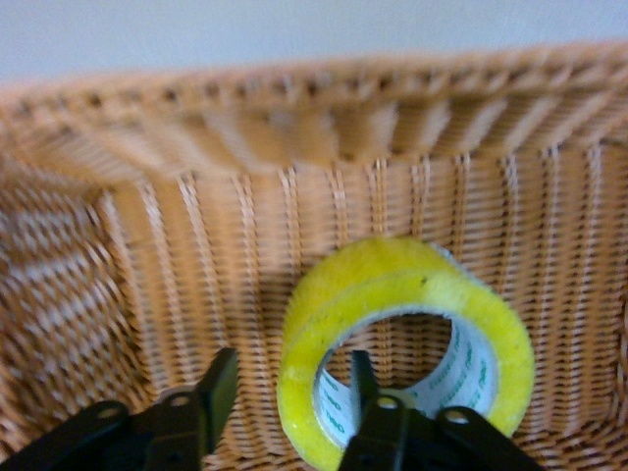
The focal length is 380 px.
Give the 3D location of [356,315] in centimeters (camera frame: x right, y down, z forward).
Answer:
(1.6, 3.1, 15.5)

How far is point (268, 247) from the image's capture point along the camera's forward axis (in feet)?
0.649

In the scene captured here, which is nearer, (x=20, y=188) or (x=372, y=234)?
(x=20, y=188)

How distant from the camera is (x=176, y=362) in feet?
0.697

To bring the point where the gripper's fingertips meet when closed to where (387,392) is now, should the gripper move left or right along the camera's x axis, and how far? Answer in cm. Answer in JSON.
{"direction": "right", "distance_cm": 3.6}

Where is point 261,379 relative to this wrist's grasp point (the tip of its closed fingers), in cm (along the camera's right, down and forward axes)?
(-2.2, 1.8, 5.4)

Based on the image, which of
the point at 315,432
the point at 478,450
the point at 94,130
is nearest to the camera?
the point at 478,450

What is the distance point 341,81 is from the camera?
0.125 m

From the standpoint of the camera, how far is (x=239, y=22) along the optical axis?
17.3 cm

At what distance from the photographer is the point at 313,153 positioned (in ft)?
0.569

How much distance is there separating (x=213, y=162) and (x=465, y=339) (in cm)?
15.1

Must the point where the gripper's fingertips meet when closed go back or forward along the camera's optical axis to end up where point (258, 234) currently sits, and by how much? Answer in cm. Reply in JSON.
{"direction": "forward", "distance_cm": 3.1}

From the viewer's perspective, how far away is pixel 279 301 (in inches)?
8.10

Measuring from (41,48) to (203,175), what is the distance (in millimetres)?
90

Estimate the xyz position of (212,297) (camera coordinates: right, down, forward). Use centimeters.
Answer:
(-5.6, 3.1, 20.3)

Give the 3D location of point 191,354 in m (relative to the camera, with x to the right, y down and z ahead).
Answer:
(-0.070, 0.064, 0.212)

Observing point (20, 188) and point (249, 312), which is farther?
point (249, 312)

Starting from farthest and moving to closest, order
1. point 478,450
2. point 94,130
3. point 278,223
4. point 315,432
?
1. point 278,223
2. point 315,432
3. point 94,130
4. point 478,450

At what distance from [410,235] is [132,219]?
0.467 feet

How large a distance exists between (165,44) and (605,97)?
18.5 cm

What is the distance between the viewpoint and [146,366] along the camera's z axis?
21.2 centimetres

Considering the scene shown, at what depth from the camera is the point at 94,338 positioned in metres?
0.186

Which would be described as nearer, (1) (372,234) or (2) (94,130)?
(2) (94,130)

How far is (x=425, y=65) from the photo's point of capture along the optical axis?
12.4 centimetres

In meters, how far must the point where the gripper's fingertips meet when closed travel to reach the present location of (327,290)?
0.043

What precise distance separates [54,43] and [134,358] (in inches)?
6.30

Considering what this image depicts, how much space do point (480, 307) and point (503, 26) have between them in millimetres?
134
